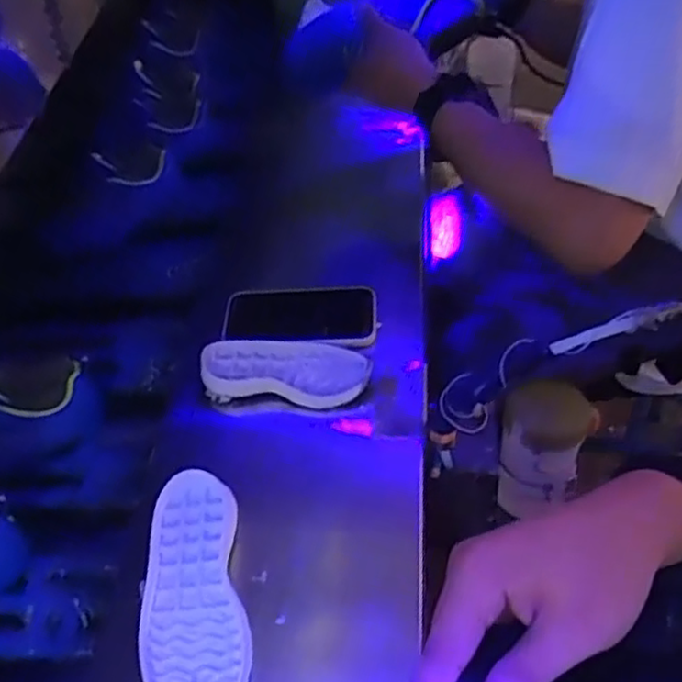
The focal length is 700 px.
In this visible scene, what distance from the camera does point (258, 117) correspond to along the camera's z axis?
1.21 meters

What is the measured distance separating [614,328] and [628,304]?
0.41m

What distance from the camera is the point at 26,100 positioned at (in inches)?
35.22

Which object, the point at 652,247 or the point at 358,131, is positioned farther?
the point at 358,131

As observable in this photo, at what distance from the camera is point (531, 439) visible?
2.049 feet

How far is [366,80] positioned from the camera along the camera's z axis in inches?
30.74

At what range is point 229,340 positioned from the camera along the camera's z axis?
0.70 metres

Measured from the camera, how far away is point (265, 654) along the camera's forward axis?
2.093ft

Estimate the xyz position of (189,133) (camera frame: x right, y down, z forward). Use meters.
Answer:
(-0.213, -0.286, 1.001)

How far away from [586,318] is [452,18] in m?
0.38

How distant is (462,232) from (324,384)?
50.1 cm

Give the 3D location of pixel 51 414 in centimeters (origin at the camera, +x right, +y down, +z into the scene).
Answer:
(-28.3, 7.3, 66.8)

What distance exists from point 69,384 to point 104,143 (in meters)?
0.38

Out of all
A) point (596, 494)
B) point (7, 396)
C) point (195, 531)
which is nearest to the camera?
point (596, 494)

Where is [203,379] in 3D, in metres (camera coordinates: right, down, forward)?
(-0.132, 0.038, 0.658)

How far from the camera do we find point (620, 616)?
31.2 cm

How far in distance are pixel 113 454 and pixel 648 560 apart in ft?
1.75

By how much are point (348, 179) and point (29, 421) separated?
1.610 ft

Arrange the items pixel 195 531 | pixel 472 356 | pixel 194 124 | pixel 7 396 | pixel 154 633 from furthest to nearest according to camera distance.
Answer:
pixel 194 124
pixel 472 356
pixel 7 396
pixel 195 531
pixel 154 633

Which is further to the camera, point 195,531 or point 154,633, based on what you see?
point 195,531

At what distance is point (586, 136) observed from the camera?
0.59 m

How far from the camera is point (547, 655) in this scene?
30.2cm

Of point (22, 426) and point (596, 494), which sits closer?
point (596, 494)
